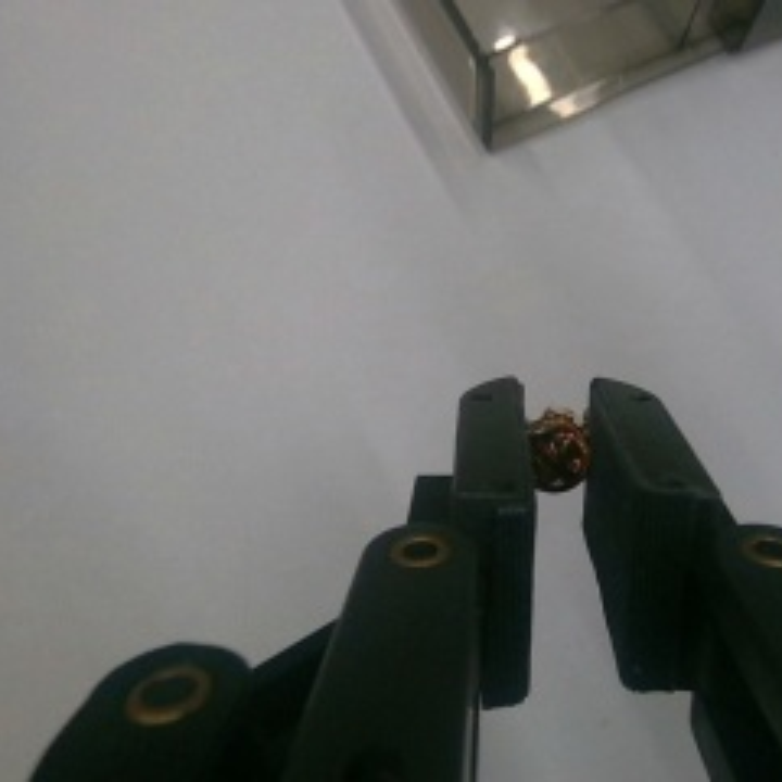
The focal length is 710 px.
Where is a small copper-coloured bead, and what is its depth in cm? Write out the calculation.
Pixel: (558, 438)
Edge pixels: (558, 412), (558, 490)
Span in pixels = 490 − 412 = 78 px
Physical span ≈ 1.0 cm
Depth = focal length × physical span / span in pixels = 710 × 1.0 / 78 = 9.1 cm
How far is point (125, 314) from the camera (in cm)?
17.2
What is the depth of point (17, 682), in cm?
14.6
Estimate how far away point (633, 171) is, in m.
0.195
